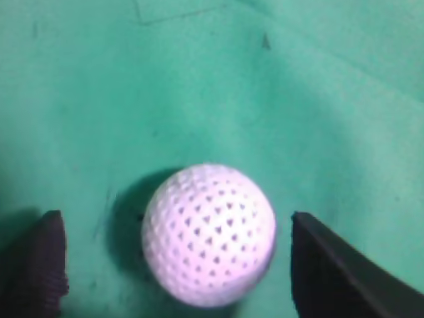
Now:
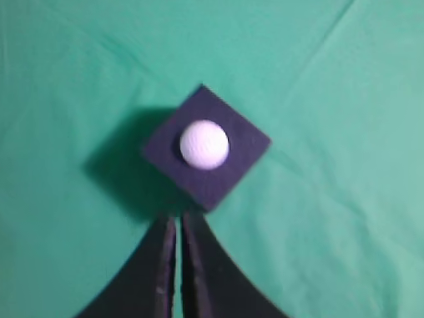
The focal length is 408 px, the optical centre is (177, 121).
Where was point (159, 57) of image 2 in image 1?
out of view
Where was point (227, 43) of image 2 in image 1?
out of view
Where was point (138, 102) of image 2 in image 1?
out of view
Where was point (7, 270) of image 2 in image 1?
out of view
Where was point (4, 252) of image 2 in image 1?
out of view
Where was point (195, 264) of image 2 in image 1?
on the gripper
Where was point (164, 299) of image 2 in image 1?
on the gripper
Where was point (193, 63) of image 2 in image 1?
out of view
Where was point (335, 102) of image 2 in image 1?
out of view
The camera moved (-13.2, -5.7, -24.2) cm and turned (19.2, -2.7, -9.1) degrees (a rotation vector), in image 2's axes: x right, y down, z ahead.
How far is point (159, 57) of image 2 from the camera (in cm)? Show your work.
In image 1: out of view, so can't triangulate
Depth: about 48.6 cm
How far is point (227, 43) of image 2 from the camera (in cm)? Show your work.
In image 1: out of view, so can't triangulate
Depth: about 48.1 cm
